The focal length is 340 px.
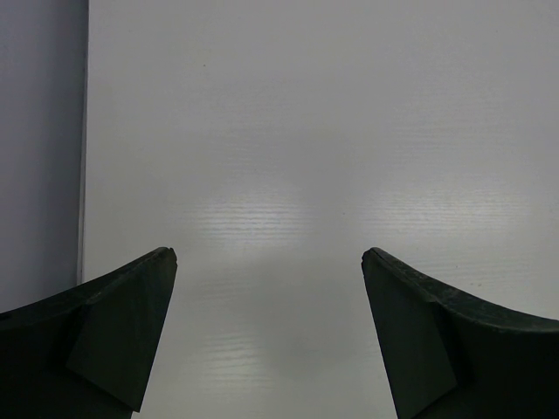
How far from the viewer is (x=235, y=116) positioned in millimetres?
320

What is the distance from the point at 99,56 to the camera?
32.0 cm

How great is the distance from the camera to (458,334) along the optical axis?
71 millimetres

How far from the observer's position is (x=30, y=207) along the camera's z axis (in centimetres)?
30.0

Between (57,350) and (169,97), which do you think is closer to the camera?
(57,350)

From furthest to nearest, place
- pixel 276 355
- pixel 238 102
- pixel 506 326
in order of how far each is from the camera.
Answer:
pixel 238 102, pixel 276 355, pixel 506 326

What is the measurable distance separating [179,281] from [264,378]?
4.47 inches

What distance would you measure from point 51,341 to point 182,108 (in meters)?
0.282

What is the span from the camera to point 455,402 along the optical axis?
7.4 centimetres

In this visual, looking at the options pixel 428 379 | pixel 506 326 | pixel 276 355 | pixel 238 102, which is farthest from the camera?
pixel 238 102

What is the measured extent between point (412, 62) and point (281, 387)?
329 millimetres

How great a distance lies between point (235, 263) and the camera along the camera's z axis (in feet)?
1.009

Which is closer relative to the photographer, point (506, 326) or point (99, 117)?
point (506, 326)

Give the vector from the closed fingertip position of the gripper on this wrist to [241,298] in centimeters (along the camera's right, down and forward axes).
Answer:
(-3.0, 5.8, 15.5)

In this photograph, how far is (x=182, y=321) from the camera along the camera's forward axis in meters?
0.301

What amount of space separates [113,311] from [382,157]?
0.279 metres

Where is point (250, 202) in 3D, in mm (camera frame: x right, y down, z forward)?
(-29, -11, 313)

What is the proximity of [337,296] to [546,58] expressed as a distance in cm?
31.4

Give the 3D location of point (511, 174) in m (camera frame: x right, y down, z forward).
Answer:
(0.221, -0.039, 0.326)

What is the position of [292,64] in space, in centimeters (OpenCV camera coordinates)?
(1.0, -14.4, 32.7)

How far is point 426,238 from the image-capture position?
316 mm

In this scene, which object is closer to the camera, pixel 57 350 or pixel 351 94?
pixel 57 350

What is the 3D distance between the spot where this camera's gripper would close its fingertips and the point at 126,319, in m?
0.064

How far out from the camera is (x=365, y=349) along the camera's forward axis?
1.001 feet

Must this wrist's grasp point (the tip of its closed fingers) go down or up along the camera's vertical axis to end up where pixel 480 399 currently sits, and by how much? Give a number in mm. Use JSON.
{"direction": "down", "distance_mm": 20}

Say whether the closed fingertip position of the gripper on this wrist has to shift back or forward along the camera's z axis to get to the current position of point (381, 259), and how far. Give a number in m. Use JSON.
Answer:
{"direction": "back", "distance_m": 0.023}

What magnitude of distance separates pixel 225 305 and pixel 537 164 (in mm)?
326
